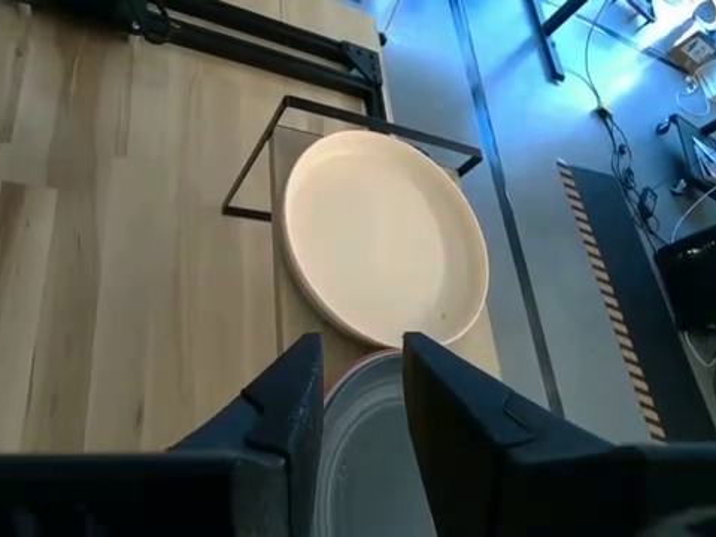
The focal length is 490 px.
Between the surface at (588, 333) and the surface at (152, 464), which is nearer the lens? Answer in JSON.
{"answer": "surface at (152, 464)"}
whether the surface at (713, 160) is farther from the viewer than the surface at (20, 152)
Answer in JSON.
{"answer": true}
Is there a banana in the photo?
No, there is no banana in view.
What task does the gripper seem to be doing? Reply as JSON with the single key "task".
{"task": "picking up or placing a round dish"}
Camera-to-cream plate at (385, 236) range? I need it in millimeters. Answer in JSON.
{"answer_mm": 408}
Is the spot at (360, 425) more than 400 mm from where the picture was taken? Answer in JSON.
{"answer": false}
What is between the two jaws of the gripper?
The rim of a grey round dish is between the two jaws.
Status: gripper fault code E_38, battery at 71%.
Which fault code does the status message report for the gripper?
The gripper fault code is E_38.
